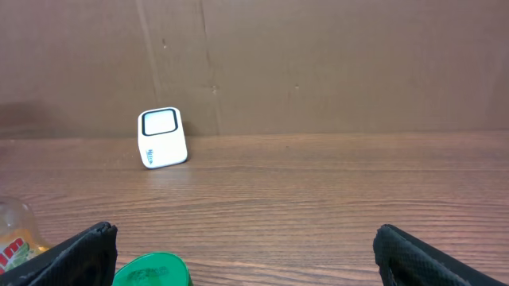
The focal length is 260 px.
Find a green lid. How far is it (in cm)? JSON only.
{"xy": [157, 269], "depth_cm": 20.7}
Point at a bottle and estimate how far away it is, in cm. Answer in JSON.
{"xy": [24, 245], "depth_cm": 22.8}
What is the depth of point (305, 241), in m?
0.327
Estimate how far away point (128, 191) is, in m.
0.455
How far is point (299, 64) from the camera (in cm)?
55.6
